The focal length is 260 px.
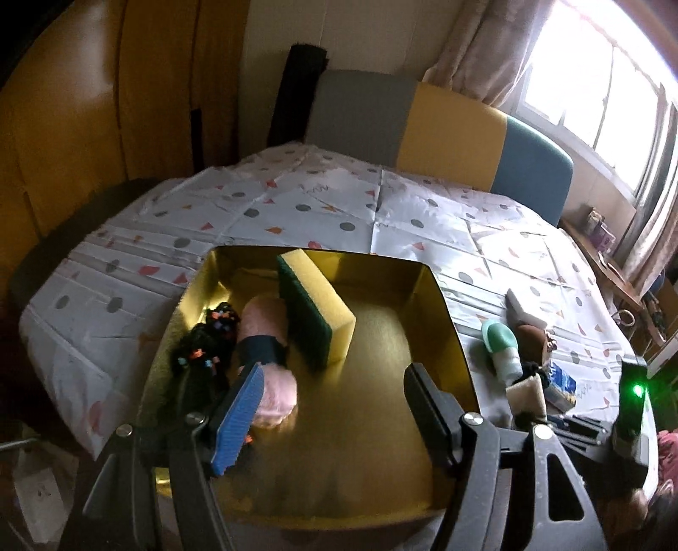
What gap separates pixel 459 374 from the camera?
0.716ft

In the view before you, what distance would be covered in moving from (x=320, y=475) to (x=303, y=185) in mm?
539

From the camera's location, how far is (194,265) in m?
0.339

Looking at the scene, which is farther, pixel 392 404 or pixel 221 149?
pixel 221 149

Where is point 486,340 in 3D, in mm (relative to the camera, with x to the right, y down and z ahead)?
(192, 56, 284)

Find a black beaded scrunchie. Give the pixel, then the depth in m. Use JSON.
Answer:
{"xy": [206, 339], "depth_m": 0.222}

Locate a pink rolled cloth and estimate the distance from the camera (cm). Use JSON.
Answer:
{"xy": [265, 339], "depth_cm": 22.7}

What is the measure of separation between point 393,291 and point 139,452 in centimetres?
32.4

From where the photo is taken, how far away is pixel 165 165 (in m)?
0.791

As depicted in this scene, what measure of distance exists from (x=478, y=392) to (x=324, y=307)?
8.18 inches

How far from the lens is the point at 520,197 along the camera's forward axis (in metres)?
0.773

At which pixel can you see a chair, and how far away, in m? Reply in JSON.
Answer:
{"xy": [424, 123], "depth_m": 0.757}

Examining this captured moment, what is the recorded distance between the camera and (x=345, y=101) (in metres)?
0.790

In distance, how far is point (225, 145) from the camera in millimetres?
1108

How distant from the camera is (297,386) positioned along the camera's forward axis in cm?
24.0

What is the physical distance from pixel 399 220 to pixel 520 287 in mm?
290

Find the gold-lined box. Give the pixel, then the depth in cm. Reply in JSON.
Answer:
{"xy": [441, 310], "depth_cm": 27.1}

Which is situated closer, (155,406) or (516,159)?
(155,406)

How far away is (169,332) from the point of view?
8.10 inches

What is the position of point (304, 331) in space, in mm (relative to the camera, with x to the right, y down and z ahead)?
(-28, 35, 252)

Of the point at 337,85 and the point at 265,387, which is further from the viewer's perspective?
the point at 337,85
